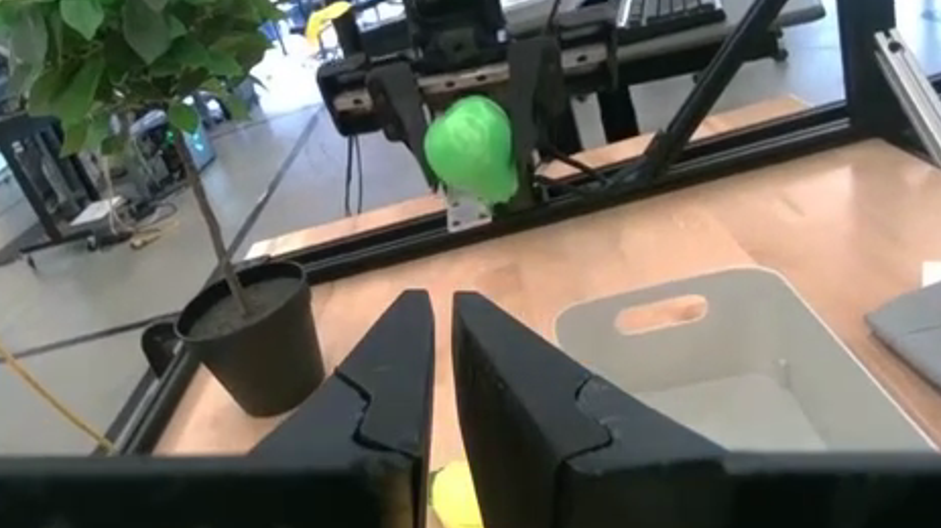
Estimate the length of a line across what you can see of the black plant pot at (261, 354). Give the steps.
Physical size ~ 10.1 cm
Edge pixels: (217, 377), (309, 295)
Size in pixels = sqrt((309 - 217)**2 + (377 - 295)**2) = 123 px
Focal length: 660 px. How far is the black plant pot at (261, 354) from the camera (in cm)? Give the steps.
Distance = focal length * physical size / size in pixels = 660 * 10.1 / 123 = 54.2 cm
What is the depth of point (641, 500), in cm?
4.6
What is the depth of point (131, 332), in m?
3.001
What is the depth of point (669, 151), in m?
0.688
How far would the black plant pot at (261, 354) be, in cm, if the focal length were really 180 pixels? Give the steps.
Distance = focal length * physical size / size in pixels = 180 * 10.1 / 123 = 14.8 cm
